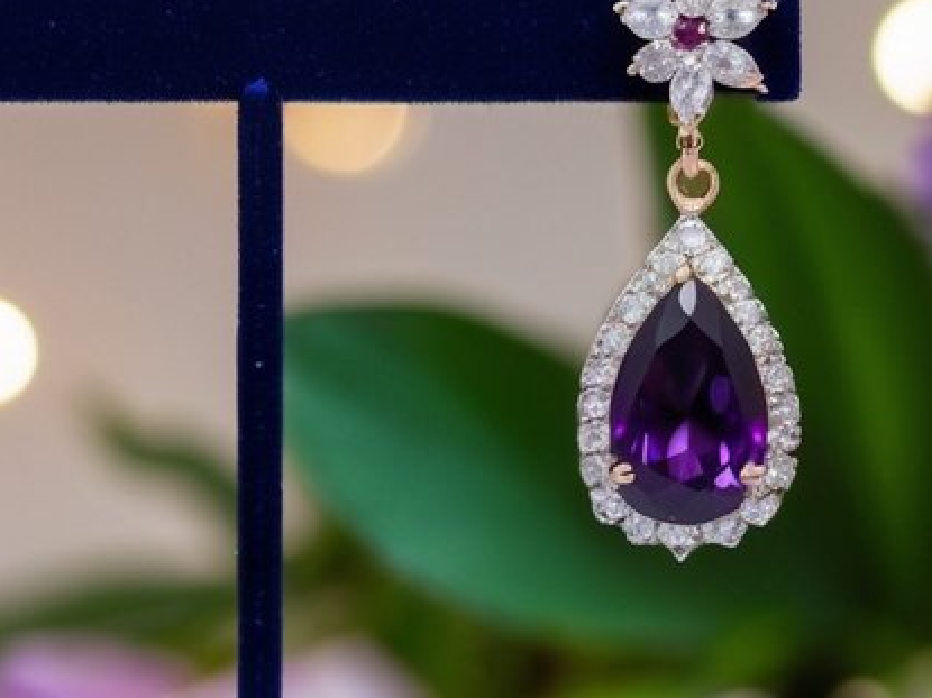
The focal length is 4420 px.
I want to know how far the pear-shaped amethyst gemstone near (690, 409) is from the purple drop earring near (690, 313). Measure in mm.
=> 6 millimeters
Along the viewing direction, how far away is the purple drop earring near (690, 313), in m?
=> 0.287 meters
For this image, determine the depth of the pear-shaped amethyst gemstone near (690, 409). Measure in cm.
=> 28.5 centimeters
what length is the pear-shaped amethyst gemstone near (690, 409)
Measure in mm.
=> 16 millimeters
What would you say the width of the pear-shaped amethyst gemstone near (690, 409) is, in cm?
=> 1.0 centimeters
